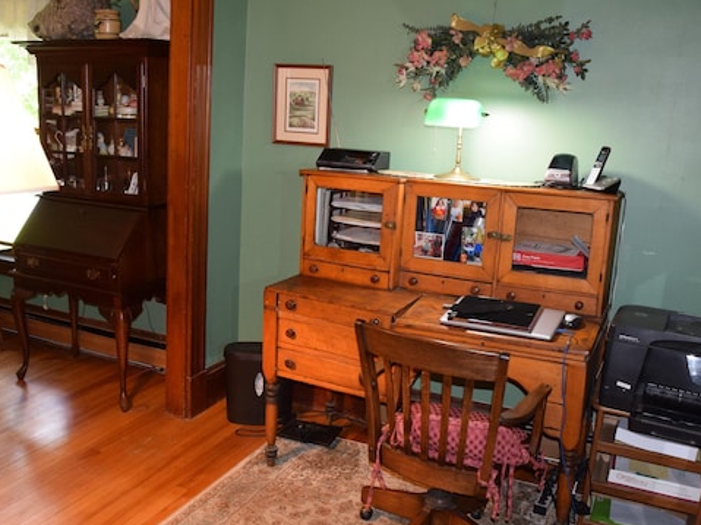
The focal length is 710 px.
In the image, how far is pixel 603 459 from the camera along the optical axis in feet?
9.33

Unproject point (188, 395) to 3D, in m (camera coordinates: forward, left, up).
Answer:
(3.46, 0.80, -0.66)

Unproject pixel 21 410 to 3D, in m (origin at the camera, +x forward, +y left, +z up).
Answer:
(3.48, 1.64, -0.74)

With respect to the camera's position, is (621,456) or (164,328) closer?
(621,456)

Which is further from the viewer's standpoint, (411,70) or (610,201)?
(411,70)

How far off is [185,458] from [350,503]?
79cm

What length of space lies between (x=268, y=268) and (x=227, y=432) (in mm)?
871

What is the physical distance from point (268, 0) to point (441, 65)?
986 mm

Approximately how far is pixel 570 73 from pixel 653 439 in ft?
4.83

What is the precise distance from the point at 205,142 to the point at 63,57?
3.33 ft

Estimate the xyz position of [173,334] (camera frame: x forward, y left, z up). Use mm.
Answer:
(3480, 876, -355)

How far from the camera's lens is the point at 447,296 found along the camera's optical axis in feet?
9.69

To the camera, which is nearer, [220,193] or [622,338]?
[622,338]

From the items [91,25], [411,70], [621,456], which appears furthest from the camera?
[91,25]

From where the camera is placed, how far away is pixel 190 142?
10.8ft

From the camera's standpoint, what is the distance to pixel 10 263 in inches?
169

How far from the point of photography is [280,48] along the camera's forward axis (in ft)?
11.4

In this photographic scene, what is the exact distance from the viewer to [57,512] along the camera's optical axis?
2641mm

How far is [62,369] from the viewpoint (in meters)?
4.05

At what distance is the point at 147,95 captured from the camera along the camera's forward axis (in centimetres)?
349

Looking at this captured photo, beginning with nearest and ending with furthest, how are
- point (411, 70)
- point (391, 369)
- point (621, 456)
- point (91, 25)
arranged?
1. point (391, 369)
2. point (621, 456)
3. point (411, 70)
4. point (91, 25)

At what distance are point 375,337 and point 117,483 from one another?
144cm

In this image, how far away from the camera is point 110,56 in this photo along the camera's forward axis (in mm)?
3531
